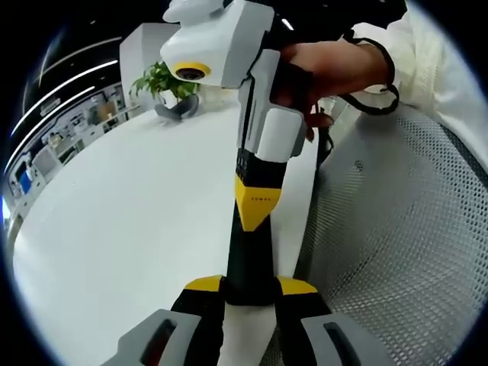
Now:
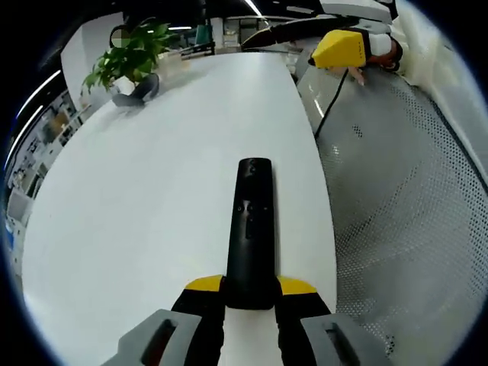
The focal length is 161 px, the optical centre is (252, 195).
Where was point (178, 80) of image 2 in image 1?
[217, 106]
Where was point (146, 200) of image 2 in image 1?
[151, 194]
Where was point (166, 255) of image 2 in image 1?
[146, 237]
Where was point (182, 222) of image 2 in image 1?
[169, 217]
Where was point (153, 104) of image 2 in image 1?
[190, 122]
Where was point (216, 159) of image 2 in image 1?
[217, 176]
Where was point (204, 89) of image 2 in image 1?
[235, 118]
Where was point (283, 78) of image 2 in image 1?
hidden
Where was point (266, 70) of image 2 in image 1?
hidden
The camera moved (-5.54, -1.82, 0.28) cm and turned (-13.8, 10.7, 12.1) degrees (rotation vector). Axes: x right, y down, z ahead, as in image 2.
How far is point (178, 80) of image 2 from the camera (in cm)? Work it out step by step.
Same point in image 1: (217, 106)
Lens distortion: too large to triangulate
Depth: about 41.8 cm
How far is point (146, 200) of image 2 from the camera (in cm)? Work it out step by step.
Same point in image 1: (151, 194)
Lens distortion: too large to triangulate
Depth: about 17.0 cm
